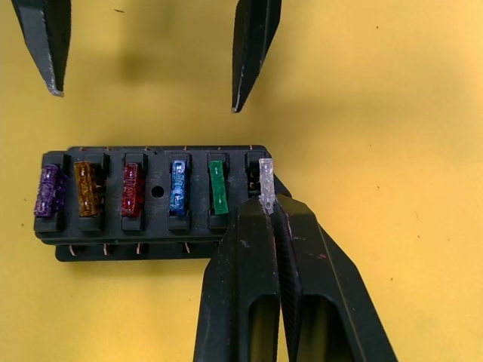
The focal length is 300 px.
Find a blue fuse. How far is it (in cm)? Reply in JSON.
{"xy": [178, 166], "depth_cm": 11.0}
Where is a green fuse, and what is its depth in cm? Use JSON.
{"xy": [216, 176], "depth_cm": 10.9}
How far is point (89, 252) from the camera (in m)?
0.122
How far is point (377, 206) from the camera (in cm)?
14.1
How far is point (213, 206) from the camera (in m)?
0.110
